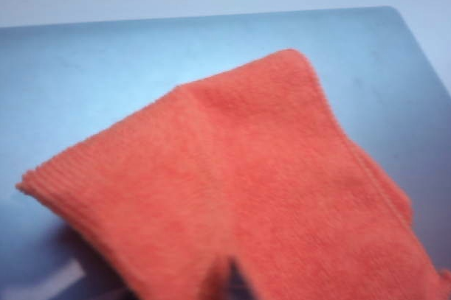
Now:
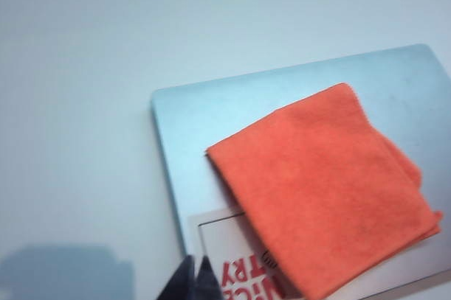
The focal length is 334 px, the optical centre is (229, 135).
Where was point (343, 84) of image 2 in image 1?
[292, 51]
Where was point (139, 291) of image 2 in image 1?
out of view
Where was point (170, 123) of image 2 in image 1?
out of view
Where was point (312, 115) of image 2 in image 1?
[244, 102]
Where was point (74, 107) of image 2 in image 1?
out of view
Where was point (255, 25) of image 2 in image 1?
out of view
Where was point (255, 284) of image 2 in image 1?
out of view
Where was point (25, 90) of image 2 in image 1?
out of view
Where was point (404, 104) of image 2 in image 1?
[374, 91]
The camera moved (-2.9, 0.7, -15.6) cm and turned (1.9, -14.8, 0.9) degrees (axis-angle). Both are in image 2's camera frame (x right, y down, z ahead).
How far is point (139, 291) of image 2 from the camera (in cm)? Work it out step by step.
In image 1: out of view, so can't triangulate
Depth ~ 27.3 cm
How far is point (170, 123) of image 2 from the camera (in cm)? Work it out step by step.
In image 1: out of view, so can't triangulate
Depth ~ 31.9 cm
